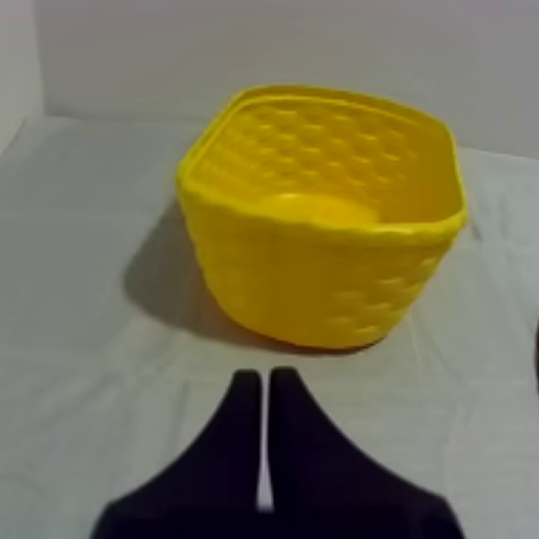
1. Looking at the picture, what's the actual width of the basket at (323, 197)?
6.8 inches
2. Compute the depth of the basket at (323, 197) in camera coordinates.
21.3 inches
